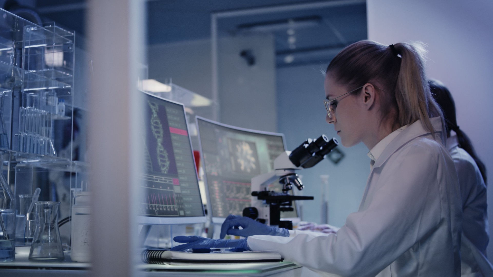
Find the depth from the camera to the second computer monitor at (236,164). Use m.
2.008 m

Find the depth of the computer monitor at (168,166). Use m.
1.630 m

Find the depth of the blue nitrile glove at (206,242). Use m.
1.404 m

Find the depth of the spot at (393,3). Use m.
2.472 m

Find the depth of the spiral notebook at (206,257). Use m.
1.236 m

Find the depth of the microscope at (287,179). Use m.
1.791 m

